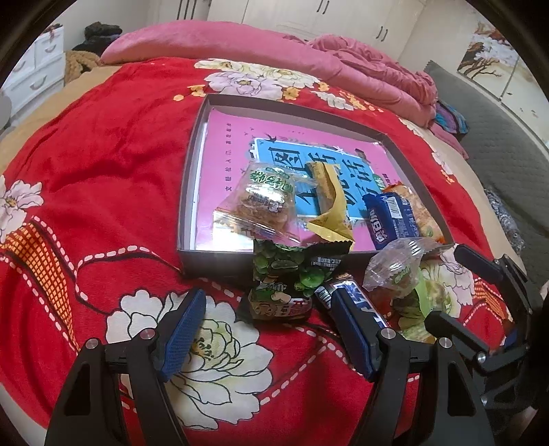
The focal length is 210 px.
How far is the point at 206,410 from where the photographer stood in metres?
0.09

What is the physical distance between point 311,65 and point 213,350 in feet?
2.33

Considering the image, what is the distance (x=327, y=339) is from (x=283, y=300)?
54mm

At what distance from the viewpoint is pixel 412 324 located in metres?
0.14

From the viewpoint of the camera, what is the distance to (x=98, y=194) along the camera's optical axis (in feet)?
0.47

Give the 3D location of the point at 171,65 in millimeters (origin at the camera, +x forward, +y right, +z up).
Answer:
(334, -231, 398)

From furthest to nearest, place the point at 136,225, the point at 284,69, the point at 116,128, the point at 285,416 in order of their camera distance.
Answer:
the point at 284,69, the point at 116,128, the point at 136,225, the point at 285,416

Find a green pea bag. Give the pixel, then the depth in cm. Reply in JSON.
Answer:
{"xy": [292, 278], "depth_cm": 10.8}

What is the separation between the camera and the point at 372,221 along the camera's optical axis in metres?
0.19

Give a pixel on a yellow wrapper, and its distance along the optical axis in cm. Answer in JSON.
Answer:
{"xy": [329, 209], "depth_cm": 17.1}

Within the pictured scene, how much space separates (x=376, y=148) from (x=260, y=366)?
0.35 m

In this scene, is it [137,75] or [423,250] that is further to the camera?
[137,75]

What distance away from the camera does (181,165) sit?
0.18 m

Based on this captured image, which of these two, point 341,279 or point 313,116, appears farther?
point 313,116

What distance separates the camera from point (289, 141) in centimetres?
24.8

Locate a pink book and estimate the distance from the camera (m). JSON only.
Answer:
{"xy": [233, 151], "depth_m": 0.210}

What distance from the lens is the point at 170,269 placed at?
125 mm

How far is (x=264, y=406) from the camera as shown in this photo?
0.316 ft

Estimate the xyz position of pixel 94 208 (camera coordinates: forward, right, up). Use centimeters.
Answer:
(11.8, -13.3, 2.0)

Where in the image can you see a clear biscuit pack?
[264,202]

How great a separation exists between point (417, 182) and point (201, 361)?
1.118ft
